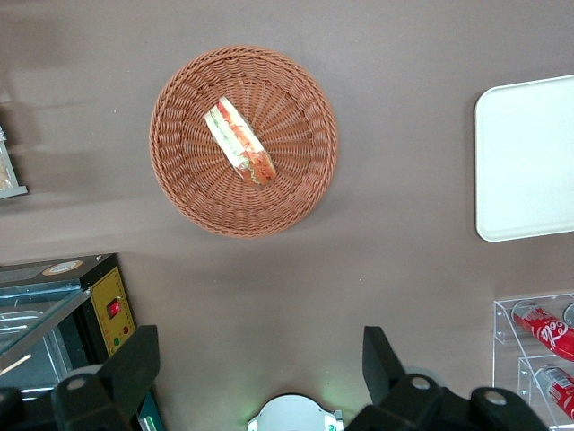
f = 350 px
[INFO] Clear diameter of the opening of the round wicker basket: 27.5 centimetres
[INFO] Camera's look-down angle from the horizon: 75°
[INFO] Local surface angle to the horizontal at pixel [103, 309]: 89°
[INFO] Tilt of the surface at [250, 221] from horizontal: 55°
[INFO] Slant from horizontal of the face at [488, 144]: 0°
